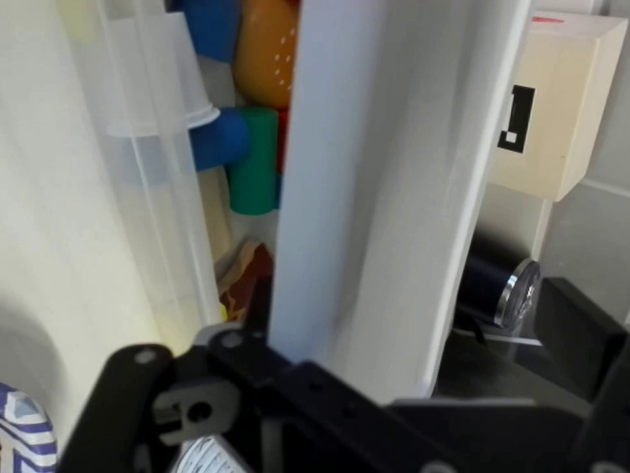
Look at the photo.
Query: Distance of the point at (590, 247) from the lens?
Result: 0.492 m.
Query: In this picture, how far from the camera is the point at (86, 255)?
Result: 0.257 m.
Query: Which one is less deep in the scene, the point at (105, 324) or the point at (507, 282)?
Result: The point at (105, 324).
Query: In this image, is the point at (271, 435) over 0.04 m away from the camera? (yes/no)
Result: Yes.
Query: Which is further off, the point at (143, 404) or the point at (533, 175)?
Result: The point at (533, 175).
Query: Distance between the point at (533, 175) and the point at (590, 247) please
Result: 0.119 m.
